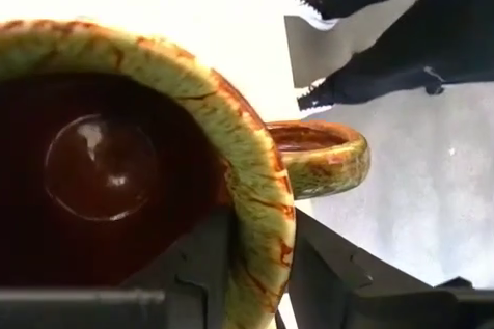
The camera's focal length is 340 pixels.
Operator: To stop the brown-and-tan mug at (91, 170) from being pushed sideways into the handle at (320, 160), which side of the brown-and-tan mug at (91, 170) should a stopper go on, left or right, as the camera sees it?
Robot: right
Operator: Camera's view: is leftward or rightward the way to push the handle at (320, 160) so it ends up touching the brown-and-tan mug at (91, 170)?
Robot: leftward
